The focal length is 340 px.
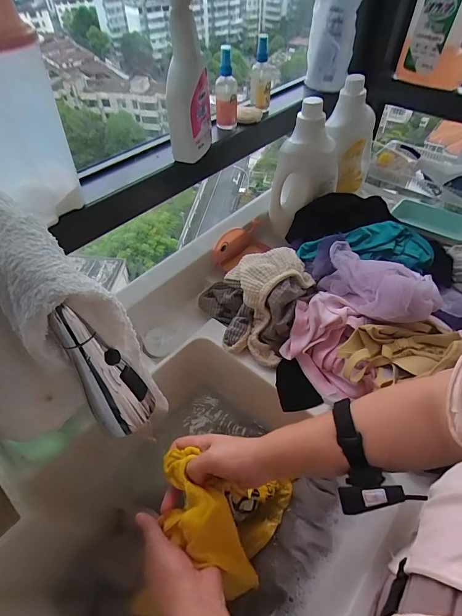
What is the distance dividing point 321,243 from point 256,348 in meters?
0.253

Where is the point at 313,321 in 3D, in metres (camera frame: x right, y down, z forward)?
(0.139, 0.023, 0.574)

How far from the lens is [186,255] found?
751 mm

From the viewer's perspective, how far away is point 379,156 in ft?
3.004

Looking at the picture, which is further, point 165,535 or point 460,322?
point 460,322

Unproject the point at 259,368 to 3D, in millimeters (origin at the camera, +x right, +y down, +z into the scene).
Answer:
(49, 105, 599)

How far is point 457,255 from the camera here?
0.723 meters

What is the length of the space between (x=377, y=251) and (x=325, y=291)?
150mm

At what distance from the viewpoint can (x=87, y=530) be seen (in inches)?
20.77

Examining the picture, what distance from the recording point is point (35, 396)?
30.0 cm

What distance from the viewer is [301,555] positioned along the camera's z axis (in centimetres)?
52.9

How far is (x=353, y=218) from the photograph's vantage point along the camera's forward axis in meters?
0.764

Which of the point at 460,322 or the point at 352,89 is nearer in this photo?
the point at 460,322

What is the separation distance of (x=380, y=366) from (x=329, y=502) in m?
0.247

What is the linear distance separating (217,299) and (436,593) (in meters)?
0.542

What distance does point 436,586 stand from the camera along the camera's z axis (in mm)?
227

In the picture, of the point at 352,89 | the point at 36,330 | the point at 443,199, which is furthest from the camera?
the point at 443,199

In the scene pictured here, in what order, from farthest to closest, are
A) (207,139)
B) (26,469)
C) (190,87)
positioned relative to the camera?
(207,139) → (190,87) → (26,469)

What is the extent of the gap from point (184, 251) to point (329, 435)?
48.6 cm

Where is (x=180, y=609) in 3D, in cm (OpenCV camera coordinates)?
(-5.5, 32.5, 36.9)

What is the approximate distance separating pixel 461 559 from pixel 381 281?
392 mm

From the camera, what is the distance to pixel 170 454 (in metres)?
0.466

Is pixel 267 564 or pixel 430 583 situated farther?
pixel 267 564
